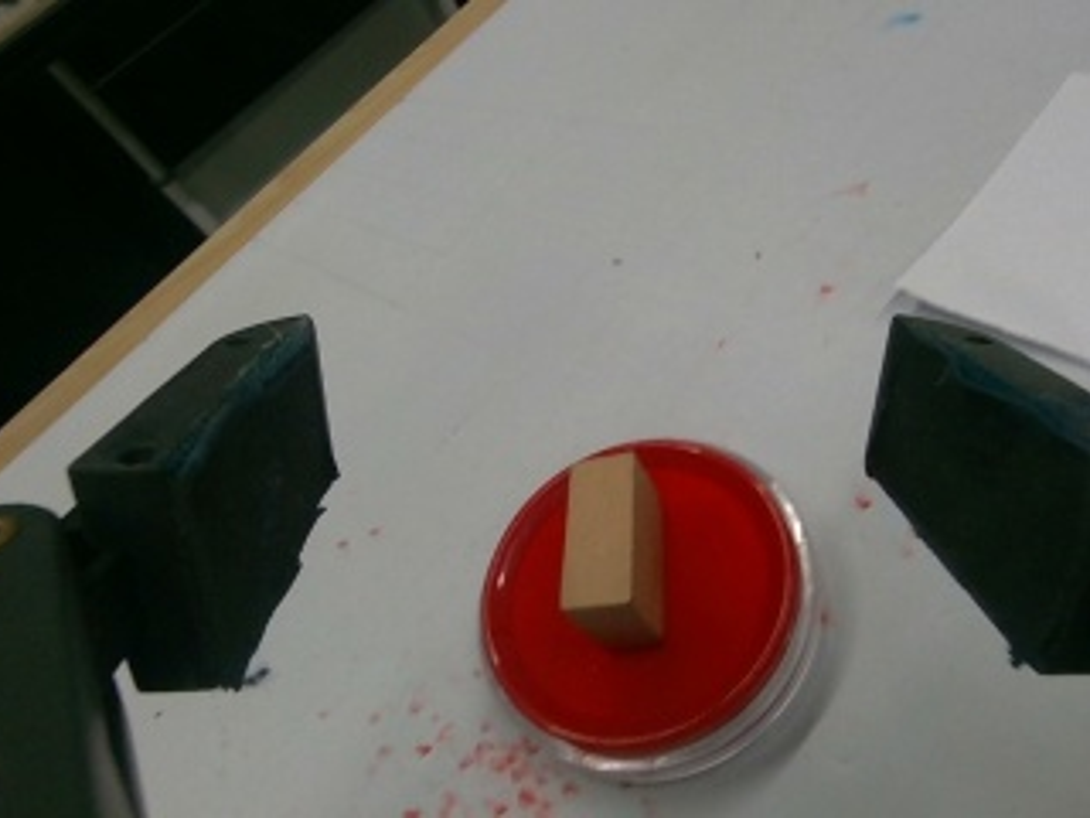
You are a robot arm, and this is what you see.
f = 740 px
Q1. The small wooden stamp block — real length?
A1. about 40 millimeters

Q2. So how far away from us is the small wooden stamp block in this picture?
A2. about 148 millimeters

